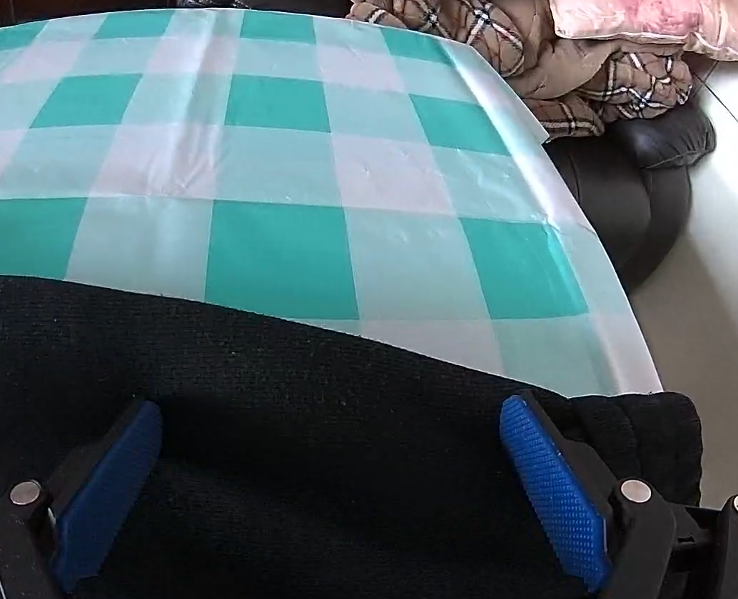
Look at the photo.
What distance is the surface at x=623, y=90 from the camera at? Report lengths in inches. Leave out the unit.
20.7
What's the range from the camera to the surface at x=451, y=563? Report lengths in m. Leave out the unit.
0.116
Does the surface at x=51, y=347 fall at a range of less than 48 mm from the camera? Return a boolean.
false
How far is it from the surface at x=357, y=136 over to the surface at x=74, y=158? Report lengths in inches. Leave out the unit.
5.9
